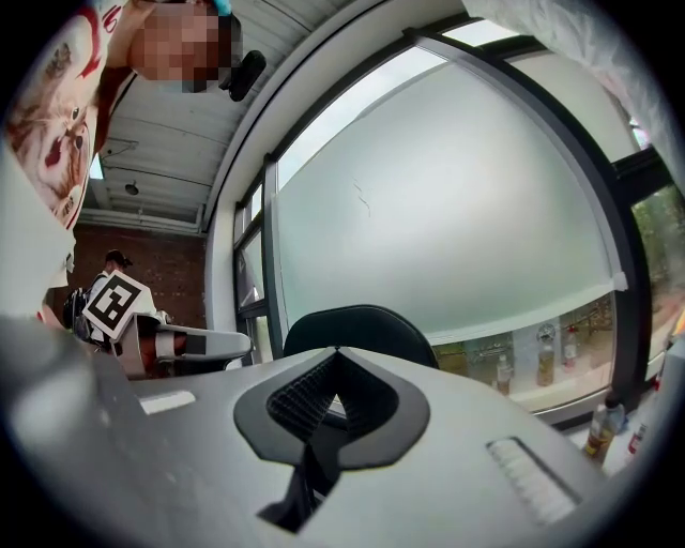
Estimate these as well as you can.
range the backrest at (362, 325) to the spot at pixel (413, 192) = 52.9 centimeters.
the spot at pixel (227, 307) → the spot at pixel (257, 171) length = 154.3 centimeters.
farthest of the spot at pixel (257, 171) and the spot at pixel (413, 192) = The spot at pixel (257, 171).
the spot at pixel (297, 206) distance from lens = 104.9 centimeters.
3D distance between the spot at pixel (297, 206) and the spot at pixel (336, 232) = 45.1 centimeters.
